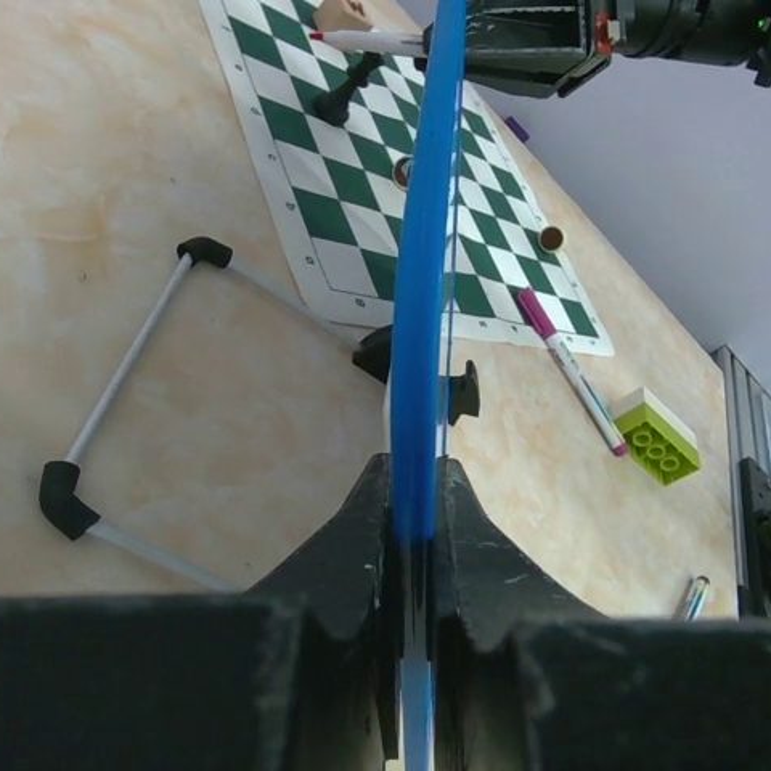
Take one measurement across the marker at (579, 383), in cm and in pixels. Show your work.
Actual size ≈ 14.1 cm
Edges: (521, 290), (624, 455)
Size in the image = √((624 − 521)² + (455 − 290)²) = 195 px
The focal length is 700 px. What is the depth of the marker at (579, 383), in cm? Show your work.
Depth = focal length × actual size ÷ size in the image = 700 × 14.1 ÷ 195 = 50.6 cm
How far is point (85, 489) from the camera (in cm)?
22.9
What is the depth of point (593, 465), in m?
0.472
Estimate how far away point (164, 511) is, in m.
0.244
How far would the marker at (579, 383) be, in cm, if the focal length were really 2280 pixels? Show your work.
Depth = focal length × actual size ÷ size in the image = 2280 × 14.1 ÷ 195 = 164.9 cm
